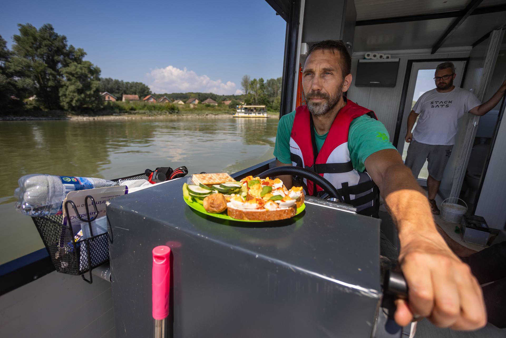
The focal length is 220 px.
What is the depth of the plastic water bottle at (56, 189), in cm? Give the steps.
Endpoints: (18, 185), (117, 185)
Actual size ≈ 34.6 cm
Size in pixels = 117 - 18 = 99 px
Distance = focal length × actual size / size in pixels = 220 × 34.6 / 99 = 76.9 cm
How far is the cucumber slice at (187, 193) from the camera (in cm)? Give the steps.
Endpoints: (184, 182), (190, 201)
Actual size ≈ 6.3 cm
Size in pixels = √((190 - 184)² + (201 - 182)²) = 20 px
Distance = focal length × actual size / size in pixels = 220 × 6.3 / 20 = 69.3 cm
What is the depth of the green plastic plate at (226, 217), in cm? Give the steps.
Endpoints: (186, 203), (305, 208)
Actual size ≈ 33.3 cm
Size in pixels = √((305 - 186)² + (208 - 203)²) = 119 px
Distance = focal length × actual size / size in pixels = 220 × 33.3 / 119 = 61.6 cm
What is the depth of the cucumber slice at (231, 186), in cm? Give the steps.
Endpoints: (219, 184), (241, 187)
Actual size ≈ 7.2 cm
Size in pixels = √((241 - 219)² + (187 - 184)²) = 22 px
Distance = focal length × actual size / size in pixels = 220 × 7.2 / 22 = 72.0 cm
